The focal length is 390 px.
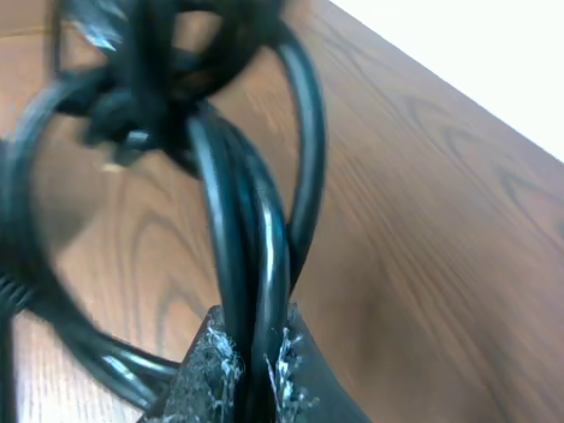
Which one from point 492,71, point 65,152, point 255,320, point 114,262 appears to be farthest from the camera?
point 492,71

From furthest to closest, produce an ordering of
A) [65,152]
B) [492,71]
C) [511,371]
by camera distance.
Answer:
[492,71] → [65,152] → [511,371]

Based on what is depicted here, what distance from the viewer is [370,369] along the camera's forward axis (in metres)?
0.374

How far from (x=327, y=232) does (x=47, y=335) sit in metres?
0.324

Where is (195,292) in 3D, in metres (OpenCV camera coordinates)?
(-0.093, 0.087, 0.412)

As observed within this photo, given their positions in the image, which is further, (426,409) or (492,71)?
(492,71)

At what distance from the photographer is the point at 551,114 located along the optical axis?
0.587m

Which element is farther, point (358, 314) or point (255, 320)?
point (358, 314)

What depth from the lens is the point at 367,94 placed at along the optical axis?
0.676 metres

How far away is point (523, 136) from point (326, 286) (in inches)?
16.43

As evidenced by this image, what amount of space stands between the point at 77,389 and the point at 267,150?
0.376 metres

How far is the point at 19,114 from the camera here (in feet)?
1.959

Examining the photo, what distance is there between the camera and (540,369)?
15.31 inches

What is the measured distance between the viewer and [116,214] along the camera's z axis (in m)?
0.474

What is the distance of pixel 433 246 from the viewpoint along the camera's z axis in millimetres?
474

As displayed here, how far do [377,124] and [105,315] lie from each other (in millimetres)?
473

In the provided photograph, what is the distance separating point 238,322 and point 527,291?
1.498ft

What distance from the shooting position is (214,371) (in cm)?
6.7

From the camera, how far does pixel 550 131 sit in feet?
1.953

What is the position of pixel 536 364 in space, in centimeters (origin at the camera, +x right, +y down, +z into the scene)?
(23.9, 14.5, 39.2)

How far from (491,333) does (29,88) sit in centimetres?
77.6

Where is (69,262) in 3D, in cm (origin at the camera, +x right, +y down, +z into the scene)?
(-24.4, 5.9, 42.5)

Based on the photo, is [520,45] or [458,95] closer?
[520,45]
